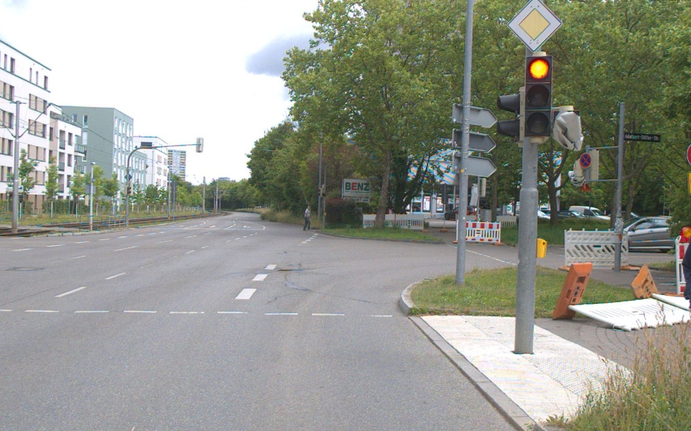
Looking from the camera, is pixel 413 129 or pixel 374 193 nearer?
pixel 413 129

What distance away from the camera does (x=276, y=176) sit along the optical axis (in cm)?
7518

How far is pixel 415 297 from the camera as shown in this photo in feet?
39.4

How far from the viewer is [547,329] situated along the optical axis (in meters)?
9.73

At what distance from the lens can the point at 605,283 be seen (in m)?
16.2

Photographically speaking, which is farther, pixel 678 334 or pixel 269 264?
pixel 269 264

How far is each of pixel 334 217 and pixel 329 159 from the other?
5.93 metres

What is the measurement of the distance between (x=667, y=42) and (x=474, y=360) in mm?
15736

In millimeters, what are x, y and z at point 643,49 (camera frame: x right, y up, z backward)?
(12239, 6533, -30653)

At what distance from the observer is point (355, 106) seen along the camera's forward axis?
152ft

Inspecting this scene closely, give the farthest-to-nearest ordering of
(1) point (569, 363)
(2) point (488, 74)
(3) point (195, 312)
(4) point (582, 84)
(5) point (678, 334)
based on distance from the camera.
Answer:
(2) point (488, 74)
(4) point (582, 84)
(3) point (195, 312)
(1) point (569, 363)
(5) point (678, 334)

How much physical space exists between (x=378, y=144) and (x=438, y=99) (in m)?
4.99

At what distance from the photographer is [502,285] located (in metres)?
14.6

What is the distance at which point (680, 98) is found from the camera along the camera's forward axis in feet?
55.6

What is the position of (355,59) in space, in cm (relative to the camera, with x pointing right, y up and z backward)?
(66, 970, -4782)

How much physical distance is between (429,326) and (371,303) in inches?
105

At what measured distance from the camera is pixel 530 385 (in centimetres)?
655

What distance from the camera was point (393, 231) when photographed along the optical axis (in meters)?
44.2

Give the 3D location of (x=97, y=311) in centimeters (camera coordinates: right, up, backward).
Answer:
(-366, -135, -1080)

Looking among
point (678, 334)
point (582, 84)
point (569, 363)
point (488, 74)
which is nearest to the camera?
point (678, 334)

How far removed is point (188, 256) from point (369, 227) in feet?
80.5

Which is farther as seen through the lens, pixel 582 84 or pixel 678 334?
pixel 582 84

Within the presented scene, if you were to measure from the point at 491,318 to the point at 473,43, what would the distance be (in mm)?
5668
